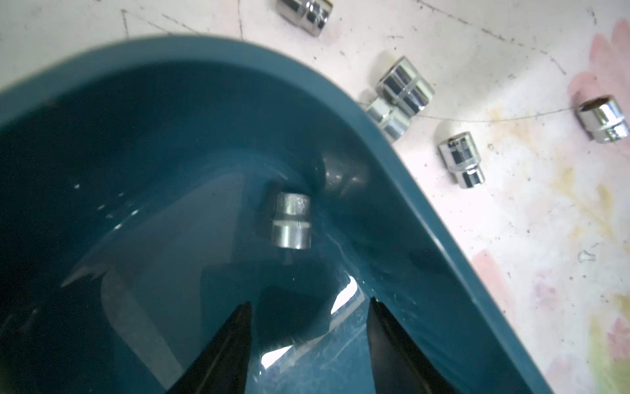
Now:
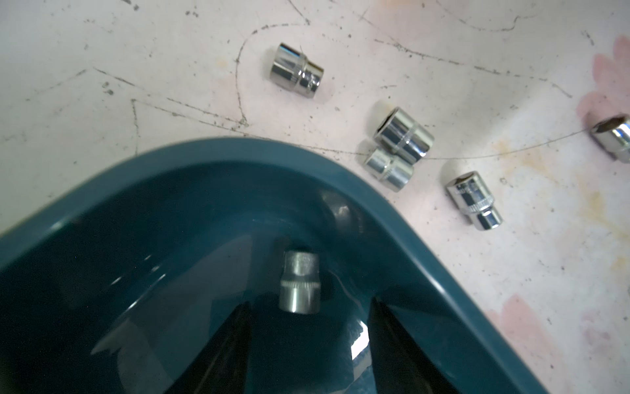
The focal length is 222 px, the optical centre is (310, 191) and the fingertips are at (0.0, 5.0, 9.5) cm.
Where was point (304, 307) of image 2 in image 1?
[296, 243]
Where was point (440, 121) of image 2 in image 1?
[441, 80]
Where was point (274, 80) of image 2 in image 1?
[279, 10]
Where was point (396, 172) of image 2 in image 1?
[394, 123]
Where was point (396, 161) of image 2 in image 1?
[395, 111]
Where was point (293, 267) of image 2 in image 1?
[285, 208]
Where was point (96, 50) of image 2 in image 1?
out of view
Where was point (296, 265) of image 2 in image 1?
[288, 205]
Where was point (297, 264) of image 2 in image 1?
[289, 204]
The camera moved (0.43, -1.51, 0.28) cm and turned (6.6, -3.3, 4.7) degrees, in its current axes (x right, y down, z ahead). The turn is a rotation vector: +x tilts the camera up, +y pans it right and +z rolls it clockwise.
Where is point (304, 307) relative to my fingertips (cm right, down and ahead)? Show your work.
In image 1: (296, 243)
Lens distortion: small, but non-square pixels can throw off triangulation
Estimated depth ≈ 9.5 cm
Right of the camera ≈ -0.3 cm
Down from the camera ≈ 4.6 cm
Offset = (right, down, depth) − fingertips = (-0.3, 4.6, 9.5) − (0.0, 5.0, 9.5) = (-0.3, -0.4, 0.0) cm
Would the fingertips close on that exact spot? yes
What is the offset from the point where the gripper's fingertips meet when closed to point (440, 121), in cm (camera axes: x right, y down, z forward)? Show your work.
In image 1: (441, 80)
Lens distortion: small, but non-square pixels can throw off triangulation
Estimated depth ≈ 14.1 cm
Right of the camera ≈ 8.3 cm
Down from the camera ≈ -4.2 cm
Offset = (right, down, depth) − fingertips = (8.3, -4.2, 14.1) − (0.0, 5.0, 9.5) = (8.3, -9.2, 4.6) cm
Would the fingertips close on that exact spot? no
